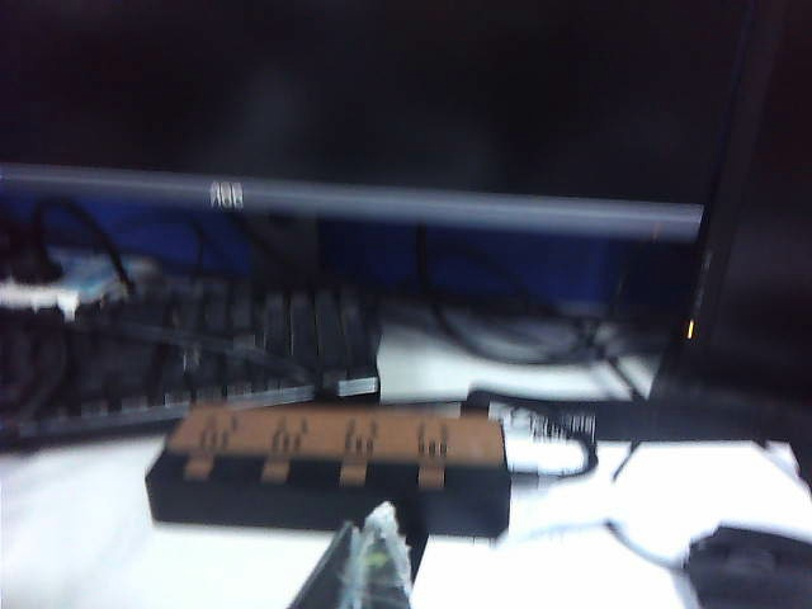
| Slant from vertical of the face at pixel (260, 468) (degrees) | 88 |
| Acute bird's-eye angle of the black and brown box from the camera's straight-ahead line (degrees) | 86 |
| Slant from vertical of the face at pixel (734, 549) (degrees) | 70 |
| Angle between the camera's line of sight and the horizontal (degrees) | 26 |
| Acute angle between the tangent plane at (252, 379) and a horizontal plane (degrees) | 26 |
